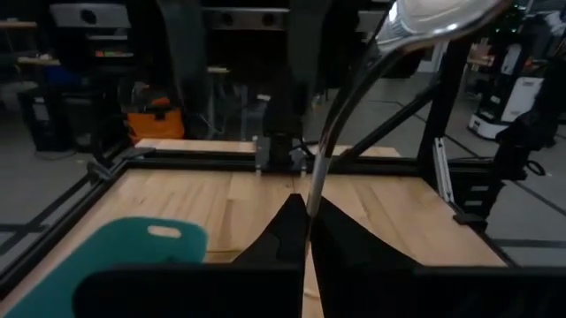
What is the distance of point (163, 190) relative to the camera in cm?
60.3

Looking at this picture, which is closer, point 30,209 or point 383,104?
point 30,209

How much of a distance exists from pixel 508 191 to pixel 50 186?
146.47 inches

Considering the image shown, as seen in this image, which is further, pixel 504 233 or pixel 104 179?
pixel 504 233

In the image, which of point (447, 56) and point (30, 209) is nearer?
point (447, 56)

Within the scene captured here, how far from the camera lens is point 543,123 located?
68.9 centimetres

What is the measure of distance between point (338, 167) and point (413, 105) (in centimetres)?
22.7

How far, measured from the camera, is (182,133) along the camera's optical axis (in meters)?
2.653

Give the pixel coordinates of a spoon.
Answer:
(354, 80)

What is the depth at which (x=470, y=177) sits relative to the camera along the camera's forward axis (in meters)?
0.735

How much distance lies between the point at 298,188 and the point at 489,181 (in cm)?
51.5

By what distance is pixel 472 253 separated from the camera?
1.599 ft

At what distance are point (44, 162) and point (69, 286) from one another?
277.3 centimetres

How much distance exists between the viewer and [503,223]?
2.031 m

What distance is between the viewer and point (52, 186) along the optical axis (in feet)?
6.900

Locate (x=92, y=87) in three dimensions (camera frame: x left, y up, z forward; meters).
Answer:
(1.731, 0.667, 2.553)

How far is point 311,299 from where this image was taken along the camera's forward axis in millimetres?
386

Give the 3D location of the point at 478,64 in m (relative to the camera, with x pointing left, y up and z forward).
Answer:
(-2.654, 1.345, 3.893)
